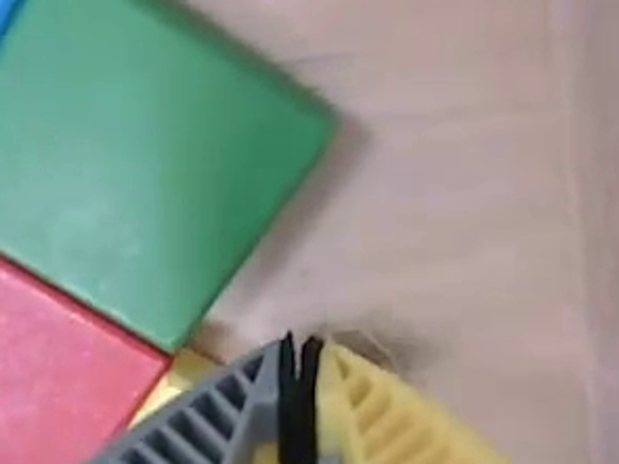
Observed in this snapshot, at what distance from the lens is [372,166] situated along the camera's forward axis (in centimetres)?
12.0

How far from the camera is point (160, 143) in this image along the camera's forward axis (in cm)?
11.8

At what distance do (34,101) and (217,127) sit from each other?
0.072ft

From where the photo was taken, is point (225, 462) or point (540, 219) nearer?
point (225, 462)

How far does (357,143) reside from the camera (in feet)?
0.39

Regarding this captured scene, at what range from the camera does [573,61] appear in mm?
114

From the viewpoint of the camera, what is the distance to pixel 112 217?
12.2 centimetres

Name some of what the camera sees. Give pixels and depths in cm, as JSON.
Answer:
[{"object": "green square", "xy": [120, 145], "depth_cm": 11.8}, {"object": "wooden tray", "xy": [607, 137], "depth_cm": 11.8}]

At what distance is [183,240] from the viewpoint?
0.12 metres

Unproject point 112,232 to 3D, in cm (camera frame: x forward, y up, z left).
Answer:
(12.3, 0.0, 2.5)

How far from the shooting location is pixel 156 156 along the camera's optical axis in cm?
11.8

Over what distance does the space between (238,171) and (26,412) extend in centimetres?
4.8

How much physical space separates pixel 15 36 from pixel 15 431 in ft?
0.18

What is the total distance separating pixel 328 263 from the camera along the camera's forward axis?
12.6 cm

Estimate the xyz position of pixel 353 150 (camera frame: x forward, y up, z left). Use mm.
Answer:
(120, 10, -6)
